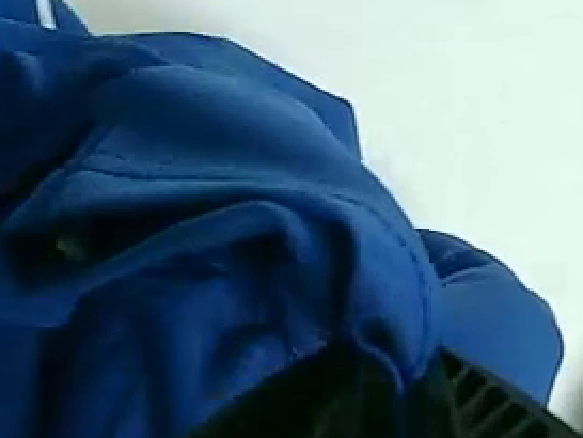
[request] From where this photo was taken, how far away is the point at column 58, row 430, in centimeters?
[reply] 19.5 centimeters
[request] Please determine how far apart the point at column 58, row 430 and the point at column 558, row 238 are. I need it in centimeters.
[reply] 16.3 centimeters
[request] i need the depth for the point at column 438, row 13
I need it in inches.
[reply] 11.8 inches
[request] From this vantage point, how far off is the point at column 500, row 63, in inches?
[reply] 11.9 inches
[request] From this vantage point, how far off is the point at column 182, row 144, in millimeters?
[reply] 174 millimeters
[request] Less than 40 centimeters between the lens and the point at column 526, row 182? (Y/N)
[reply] Y
